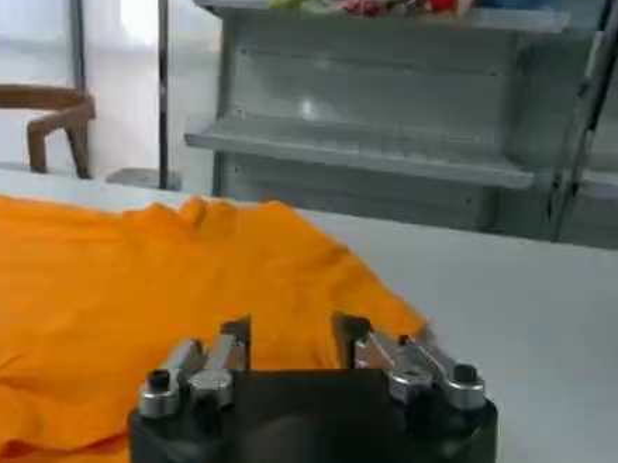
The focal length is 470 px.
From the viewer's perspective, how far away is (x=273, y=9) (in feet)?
3.655

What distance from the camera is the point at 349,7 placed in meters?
1.068

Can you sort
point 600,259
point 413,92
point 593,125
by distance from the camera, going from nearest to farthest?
point 600,259
point 593,125
point 413,92

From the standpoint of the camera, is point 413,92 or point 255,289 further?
point 413,92

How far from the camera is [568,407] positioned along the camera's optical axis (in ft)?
0.889

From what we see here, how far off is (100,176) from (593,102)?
5.959 feet

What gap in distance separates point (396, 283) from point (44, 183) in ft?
1.447

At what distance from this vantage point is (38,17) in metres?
1.829

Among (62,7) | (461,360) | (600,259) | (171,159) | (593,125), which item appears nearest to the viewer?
(461,360)

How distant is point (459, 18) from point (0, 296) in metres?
1.067

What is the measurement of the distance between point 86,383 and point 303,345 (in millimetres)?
126

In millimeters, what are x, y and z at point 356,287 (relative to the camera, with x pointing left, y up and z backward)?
(-37, -45, -373)

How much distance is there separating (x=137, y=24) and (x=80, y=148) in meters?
0.567

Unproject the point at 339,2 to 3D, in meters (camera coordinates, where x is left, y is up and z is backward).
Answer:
(-0.070, 0.528, -1.075)

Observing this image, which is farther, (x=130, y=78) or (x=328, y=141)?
(x=130, y=78)

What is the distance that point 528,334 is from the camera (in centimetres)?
34.2

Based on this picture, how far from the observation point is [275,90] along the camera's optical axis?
1.536 metres

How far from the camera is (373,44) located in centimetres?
144.1

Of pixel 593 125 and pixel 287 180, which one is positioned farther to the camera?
pixel 287 180

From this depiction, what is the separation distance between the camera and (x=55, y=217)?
44.3 cm

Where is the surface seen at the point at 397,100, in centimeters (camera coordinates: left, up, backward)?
(-27.8, 41.3, -148.8)

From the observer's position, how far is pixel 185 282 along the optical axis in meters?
0.358

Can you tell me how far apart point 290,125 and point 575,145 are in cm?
76.9
